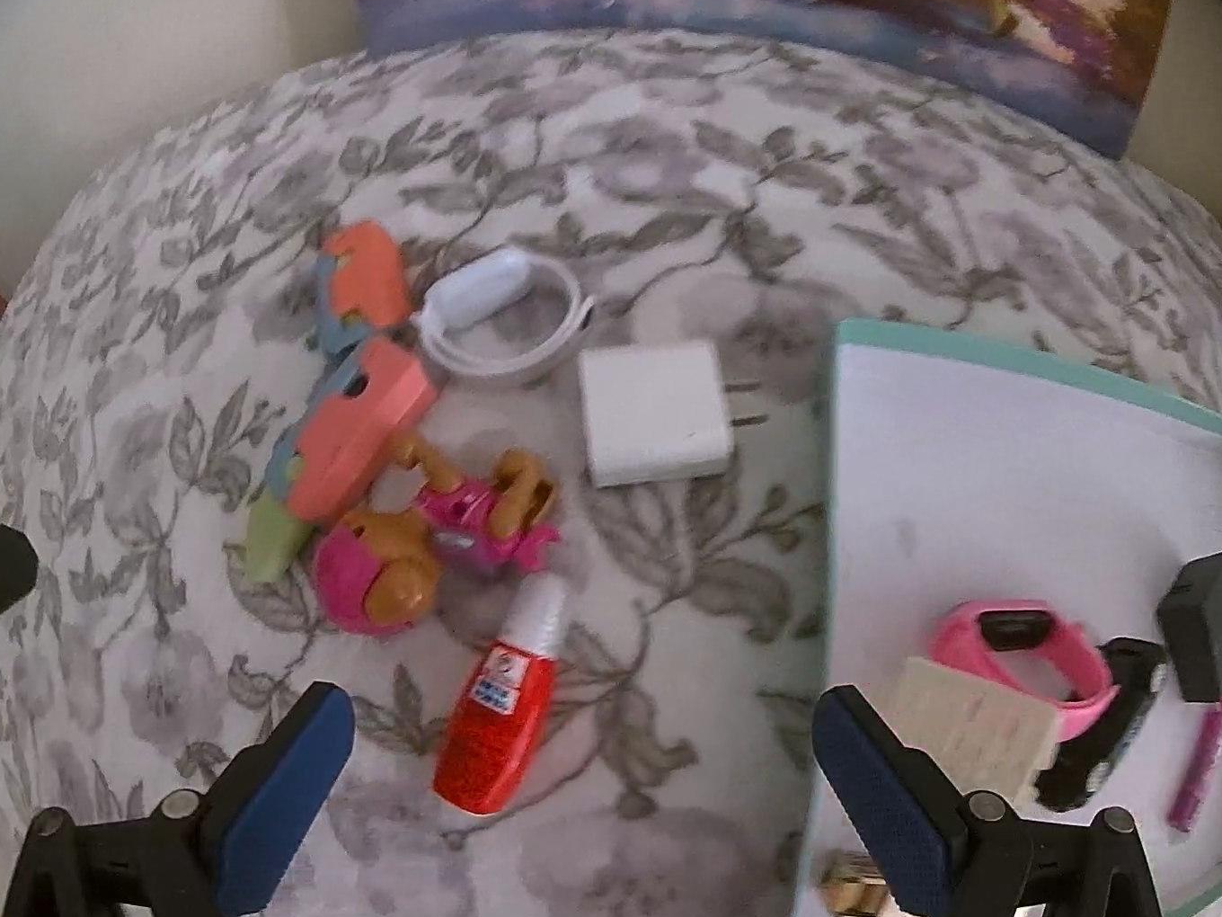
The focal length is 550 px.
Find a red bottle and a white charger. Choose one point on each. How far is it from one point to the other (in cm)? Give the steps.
Red bottle: at (495, 725), depth ≈ 14.8 cm
White charger: at (655, 405), depth ≈ 15.8 cm
Offset in the image plane ≈ 10.2 cm
Depth offset = 15.8 − 14.8 = 1.0 cm
Total distance = √(offset in the image plane² + depth offset²) = √(10.2² + 1.0²) = 10.2 cm
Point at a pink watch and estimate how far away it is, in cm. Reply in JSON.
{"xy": [979, 631], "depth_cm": 13.1}
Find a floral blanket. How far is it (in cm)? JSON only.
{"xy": [745, 193], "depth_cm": 20.4}
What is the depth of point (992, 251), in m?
0.183
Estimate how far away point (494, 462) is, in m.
0.188
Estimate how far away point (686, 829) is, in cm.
14.9
